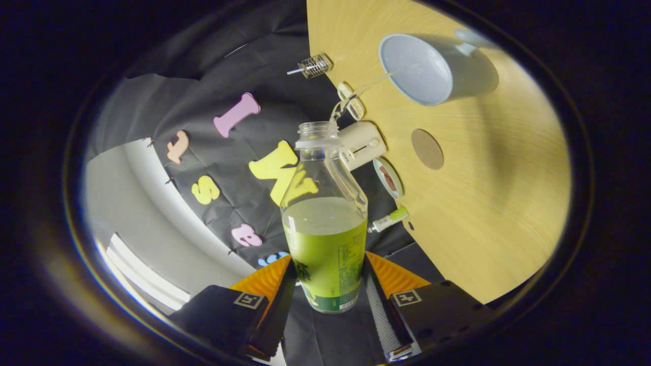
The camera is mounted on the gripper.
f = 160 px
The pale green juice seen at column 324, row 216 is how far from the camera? It's roughly 3.6in from the lens.
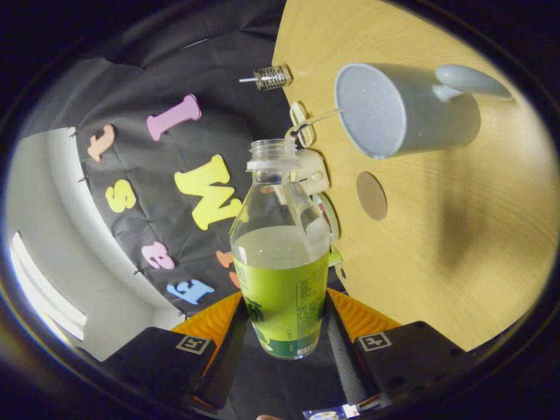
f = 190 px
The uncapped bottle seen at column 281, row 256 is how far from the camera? It's roughly 3.6in from the lens.
